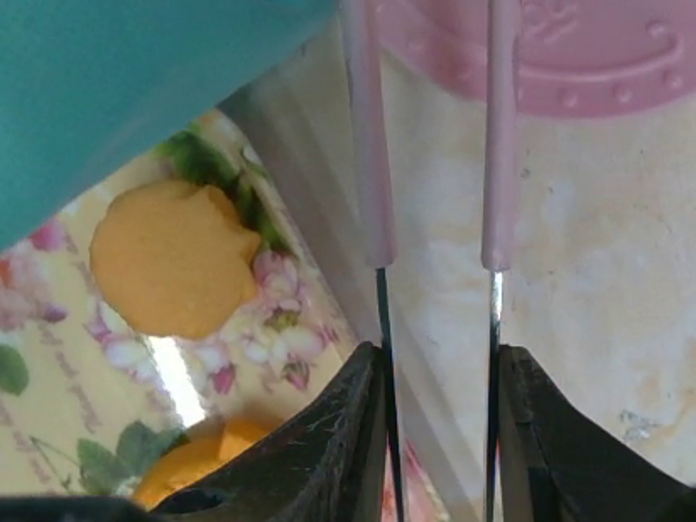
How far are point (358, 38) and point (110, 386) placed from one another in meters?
0.127

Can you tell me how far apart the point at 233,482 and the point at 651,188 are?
14.3cm

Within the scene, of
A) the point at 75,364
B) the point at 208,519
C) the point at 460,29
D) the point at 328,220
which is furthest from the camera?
the point at 75,364

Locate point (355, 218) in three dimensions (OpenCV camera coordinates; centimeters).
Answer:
(0.3, -1.2, 20.1)

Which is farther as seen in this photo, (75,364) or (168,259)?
(75,364)

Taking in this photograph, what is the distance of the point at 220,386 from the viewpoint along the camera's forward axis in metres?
0.216

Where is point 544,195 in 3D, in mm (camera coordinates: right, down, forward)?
(52, -18, 189)

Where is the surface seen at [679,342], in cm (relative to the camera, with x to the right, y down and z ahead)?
(9.3, 2.3, 19.2)

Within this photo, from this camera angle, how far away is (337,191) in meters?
0.200

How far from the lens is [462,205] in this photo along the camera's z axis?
0.637 ft

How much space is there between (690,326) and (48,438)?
0.618 ft

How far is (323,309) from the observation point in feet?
0.660

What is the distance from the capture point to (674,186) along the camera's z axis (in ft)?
0.597

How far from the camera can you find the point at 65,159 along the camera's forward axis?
0.140m

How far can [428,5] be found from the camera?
17.8cm

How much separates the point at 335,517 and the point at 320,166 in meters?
0.133

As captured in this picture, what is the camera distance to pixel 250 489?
3.13 inches

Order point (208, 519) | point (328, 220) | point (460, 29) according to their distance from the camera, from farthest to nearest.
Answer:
point (328, 220)
point (460, 29)
point (208, 519)

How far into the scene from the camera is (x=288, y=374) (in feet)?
0.693

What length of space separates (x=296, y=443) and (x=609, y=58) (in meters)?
0.124

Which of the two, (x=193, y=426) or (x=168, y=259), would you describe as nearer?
(x=168, y=259)

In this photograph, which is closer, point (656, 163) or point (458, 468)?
point (656, 163)

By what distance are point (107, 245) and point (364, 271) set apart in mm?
65
